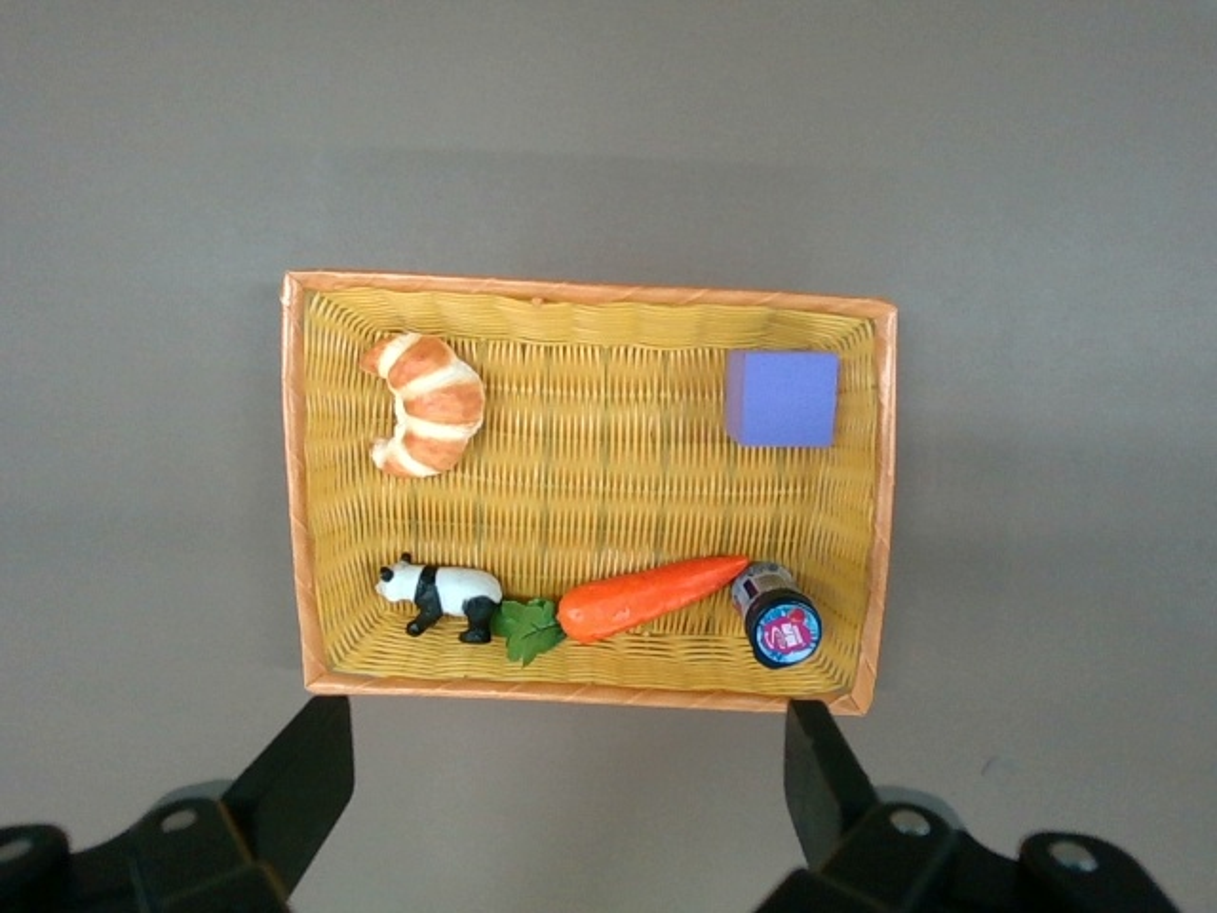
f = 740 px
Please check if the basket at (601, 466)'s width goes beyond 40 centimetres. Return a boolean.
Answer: False
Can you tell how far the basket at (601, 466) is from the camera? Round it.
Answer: Approximately 54 centimetres
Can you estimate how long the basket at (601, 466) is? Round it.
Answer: Approximately 39 centimetres
